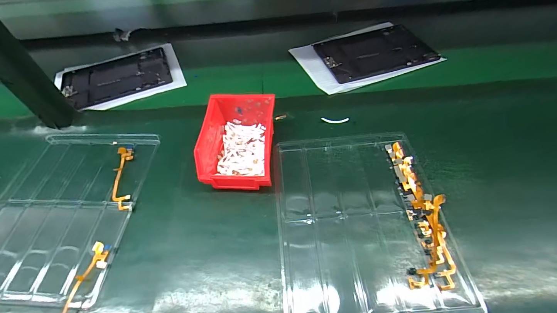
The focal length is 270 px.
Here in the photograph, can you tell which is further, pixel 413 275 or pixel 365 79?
pixel 365 79

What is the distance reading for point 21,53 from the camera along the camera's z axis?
43.9 cm

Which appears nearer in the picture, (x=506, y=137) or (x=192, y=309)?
(x=192, y=309)

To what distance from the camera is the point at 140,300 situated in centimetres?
33.2

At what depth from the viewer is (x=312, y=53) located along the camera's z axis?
2.124 feet

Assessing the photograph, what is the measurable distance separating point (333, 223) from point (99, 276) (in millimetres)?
313

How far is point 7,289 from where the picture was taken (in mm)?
351

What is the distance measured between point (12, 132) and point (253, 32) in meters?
0.617

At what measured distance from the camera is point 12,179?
46.0cm

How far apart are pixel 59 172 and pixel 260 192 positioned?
13.78 inches

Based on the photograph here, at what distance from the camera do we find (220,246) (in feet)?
1.211

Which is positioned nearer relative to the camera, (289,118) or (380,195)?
(380,195)

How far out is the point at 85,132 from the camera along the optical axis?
1.705ft

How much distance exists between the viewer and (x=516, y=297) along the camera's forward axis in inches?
12.47

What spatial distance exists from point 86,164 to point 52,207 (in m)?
0.084

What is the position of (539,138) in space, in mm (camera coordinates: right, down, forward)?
(550, -38, 573)

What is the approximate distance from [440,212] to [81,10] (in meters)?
1.288

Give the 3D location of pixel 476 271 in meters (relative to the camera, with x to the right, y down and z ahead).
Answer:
(0.242, 0.140, 0.333)

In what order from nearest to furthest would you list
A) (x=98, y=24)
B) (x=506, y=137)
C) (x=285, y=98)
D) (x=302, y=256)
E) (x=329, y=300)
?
(x=329, y=300), (x=302, y=256), (x=285, y=98), (x=506, y=137), (x=98, y=24)

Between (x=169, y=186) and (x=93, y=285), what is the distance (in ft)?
0.517

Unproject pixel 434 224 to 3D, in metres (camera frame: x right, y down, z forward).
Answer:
(0.207, 0.090, 0.361)

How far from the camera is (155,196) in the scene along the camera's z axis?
0.421 metres

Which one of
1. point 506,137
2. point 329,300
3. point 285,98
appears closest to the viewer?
point 329,300
